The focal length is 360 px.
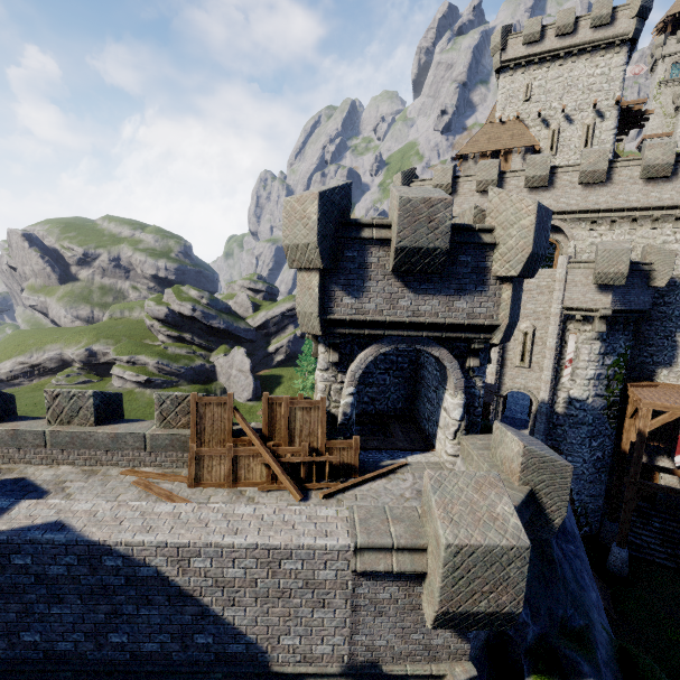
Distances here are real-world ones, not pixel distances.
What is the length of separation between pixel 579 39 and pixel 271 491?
43.2 metres

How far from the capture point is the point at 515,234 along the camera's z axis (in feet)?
29.7

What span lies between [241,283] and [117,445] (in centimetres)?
6750

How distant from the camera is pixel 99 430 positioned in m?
9.71

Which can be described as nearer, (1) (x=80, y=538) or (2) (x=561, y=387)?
(1) (x=80, y=538)

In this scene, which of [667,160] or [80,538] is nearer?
[80,538]

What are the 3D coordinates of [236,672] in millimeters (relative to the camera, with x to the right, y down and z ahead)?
(-1824, 5873, 6274)

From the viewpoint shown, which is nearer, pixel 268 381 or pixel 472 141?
pixel 472 141

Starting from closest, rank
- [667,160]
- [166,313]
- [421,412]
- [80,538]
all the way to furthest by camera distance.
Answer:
[80,538] < [421,412] < [667,160] < [166,313]

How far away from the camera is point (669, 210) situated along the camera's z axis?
20992 millimetres

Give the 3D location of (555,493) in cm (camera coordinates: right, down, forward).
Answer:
(477, 341, 801)

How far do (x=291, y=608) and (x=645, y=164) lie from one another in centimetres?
2759

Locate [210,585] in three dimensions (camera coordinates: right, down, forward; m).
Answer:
(-2.21, 4.17, 6.04)

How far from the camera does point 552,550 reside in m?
9.19

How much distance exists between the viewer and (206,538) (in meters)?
5.94

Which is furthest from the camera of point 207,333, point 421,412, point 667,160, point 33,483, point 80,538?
point 207,333

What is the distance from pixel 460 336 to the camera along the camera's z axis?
32.4 feet

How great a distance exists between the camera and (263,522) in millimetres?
6383

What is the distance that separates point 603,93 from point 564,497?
3829 cm

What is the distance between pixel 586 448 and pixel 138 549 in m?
23.9

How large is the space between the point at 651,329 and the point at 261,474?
25.0 metres

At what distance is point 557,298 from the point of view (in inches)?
802

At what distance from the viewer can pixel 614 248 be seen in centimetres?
1856
